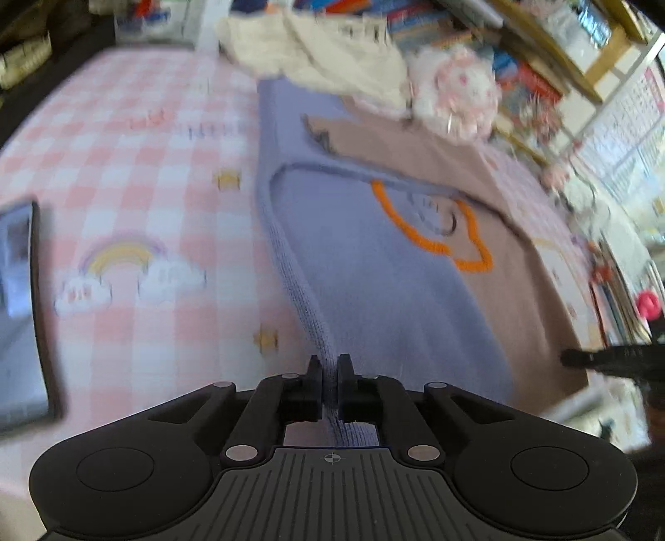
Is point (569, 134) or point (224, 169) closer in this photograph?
point (224, 169)

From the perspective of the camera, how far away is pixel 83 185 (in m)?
0.179

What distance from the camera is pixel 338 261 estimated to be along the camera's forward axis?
0.217 meters

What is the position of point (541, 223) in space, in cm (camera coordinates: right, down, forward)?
(40.8, -12.5, 50.5)

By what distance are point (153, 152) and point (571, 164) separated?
137.9 cm

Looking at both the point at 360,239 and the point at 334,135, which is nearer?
the point at 360,239

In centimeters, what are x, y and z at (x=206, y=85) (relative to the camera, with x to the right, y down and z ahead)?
(-16.2, -25.7, 31.0)

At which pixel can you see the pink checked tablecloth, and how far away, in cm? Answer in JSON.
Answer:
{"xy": [124, 166], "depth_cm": 20.4}

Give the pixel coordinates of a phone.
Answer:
(20, 316)

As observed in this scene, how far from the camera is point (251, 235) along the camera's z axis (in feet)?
0.723

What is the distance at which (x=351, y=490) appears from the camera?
49mm

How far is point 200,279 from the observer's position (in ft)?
0.614

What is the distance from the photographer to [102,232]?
0.560ft

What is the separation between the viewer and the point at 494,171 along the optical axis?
0.531 metres

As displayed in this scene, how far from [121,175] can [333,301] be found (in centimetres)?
20.0

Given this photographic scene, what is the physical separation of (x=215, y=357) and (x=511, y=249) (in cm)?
36.4

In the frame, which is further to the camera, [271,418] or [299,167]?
[299,167]

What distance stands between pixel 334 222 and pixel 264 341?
108 millimetres

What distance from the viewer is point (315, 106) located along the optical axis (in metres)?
0.334
